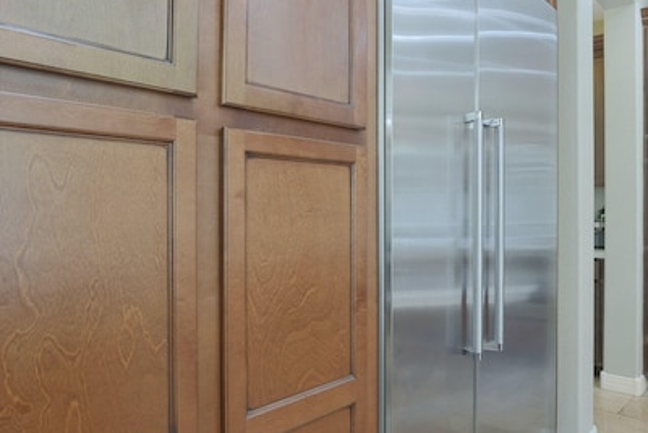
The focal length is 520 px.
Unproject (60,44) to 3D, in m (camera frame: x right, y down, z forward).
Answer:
(-0.40, -0.26, 0.86)

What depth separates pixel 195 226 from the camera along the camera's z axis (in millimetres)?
1017

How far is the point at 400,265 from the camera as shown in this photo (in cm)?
148

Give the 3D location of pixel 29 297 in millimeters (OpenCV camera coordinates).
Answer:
(-436, 122, 841)

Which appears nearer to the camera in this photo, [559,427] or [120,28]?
[120,28]

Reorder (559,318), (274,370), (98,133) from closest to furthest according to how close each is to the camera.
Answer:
(98,133), (274,370), (559,318)

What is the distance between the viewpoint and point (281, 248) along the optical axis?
3.83ft

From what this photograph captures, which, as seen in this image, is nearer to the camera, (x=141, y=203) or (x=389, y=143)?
(x=141, y=203)

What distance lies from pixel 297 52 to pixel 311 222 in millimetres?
387

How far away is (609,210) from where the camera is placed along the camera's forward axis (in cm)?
326

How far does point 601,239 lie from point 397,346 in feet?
10.0

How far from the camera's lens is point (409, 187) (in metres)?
1.50

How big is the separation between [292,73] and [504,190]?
1.12 meters

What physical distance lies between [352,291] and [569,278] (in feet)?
4.90

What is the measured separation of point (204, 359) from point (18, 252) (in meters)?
0.38

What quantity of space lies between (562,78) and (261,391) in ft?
6.73

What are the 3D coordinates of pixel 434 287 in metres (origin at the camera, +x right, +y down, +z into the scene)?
(0.35, 0.22, 1.59)

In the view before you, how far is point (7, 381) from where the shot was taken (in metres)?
0.82

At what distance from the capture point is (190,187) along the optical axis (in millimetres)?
1007

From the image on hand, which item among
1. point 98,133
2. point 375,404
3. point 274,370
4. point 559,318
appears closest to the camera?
point 98,133

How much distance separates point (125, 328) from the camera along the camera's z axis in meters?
0.94

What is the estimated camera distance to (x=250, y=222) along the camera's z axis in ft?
3.64

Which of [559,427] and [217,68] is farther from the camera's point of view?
[559,427]
